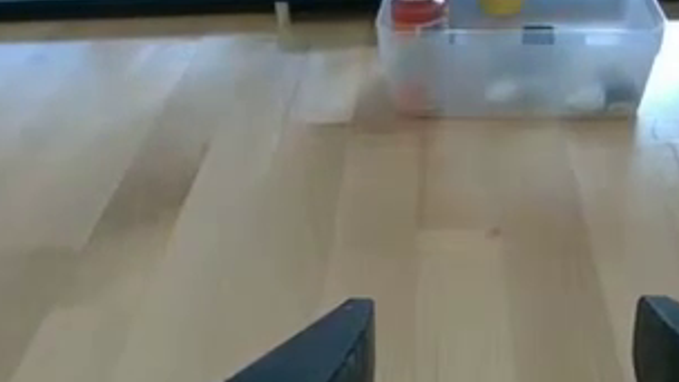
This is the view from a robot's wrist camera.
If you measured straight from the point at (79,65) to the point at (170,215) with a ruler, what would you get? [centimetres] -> 22.9 centimeters
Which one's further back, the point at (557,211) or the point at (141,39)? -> the point at (141,39)
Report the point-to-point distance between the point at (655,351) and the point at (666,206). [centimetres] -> 34.3 centimeters
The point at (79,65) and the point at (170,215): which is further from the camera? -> the point at (79,65)
